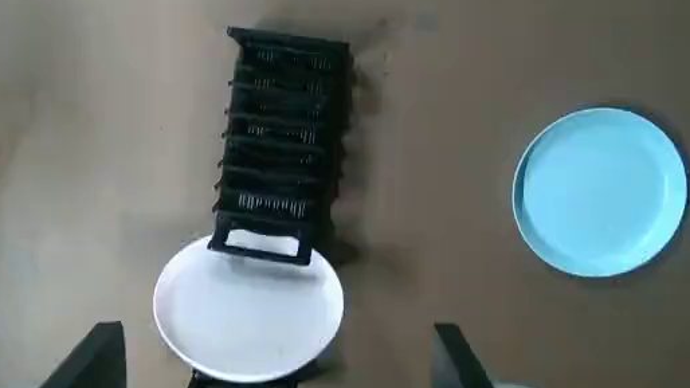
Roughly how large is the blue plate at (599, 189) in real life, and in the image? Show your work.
Real span ≈ 18.2 cm
Edges: (513, 191), (686, 191)
Span in pixels = 686 − 513 = 173 px
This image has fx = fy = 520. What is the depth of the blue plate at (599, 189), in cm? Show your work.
Distance = focal length × real span ÷ span in pixels = 520 × 18.2 ÷ 173 = 54.7 cm
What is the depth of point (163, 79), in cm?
58.5
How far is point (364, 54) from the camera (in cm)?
57.0
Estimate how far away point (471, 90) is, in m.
0.568
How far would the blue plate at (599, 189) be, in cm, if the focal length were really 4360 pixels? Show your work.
Distance = focal length × real span ÷ span in pixels = 4360 × 18.2 ÷ 173 = 458.7 cm
